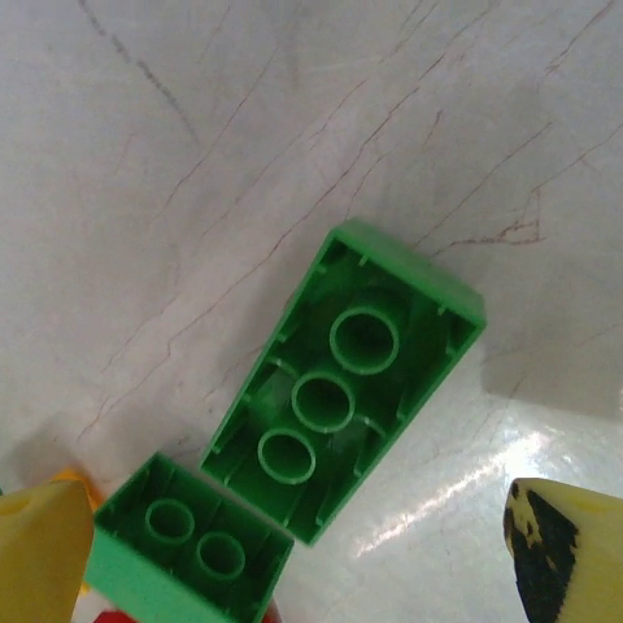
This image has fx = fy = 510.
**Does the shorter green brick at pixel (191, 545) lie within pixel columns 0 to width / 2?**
Yes.

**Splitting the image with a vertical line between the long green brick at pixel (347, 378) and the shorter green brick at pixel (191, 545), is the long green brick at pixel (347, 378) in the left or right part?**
Right.

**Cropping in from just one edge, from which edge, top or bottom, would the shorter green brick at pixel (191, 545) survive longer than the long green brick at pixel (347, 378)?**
Top.

